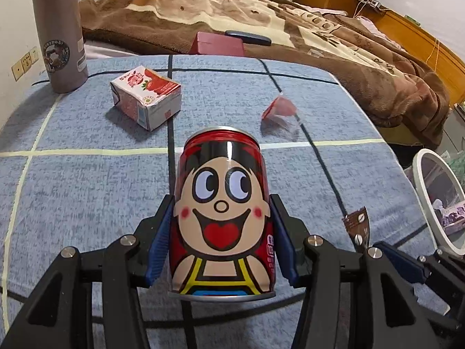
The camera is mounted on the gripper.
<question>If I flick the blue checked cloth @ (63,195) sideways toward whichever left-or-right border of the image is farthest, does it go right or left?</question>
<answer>Right.</answer>
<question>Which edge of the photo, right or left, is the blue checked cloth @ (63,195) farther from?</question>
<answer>Right.</answer>
